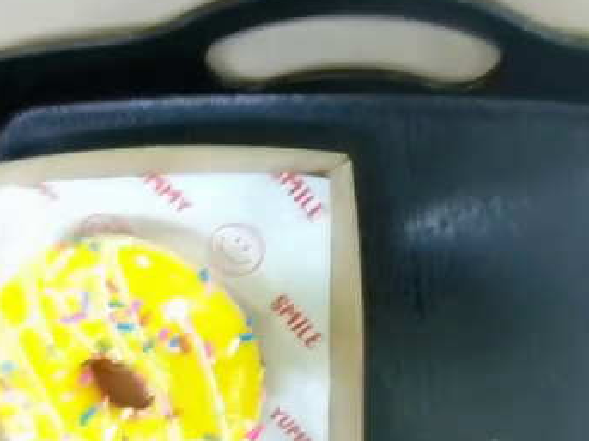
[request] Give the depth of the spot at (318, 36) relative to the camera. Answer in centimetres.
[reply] Around 18.3 centimetres.
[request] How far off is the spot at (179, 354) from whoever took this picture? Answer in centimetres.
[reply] Maybe 18.3 centimetres.
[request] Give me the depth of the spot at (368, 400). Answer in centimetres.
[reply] Depth: 21.2 centimetres.
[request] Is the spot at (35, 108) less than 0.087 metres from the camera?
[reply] no
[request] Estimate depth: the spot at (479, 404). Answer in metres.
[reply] Somewhere near 0.210 metres.
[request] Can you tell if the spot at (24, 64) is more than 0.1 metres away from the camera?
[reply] yes
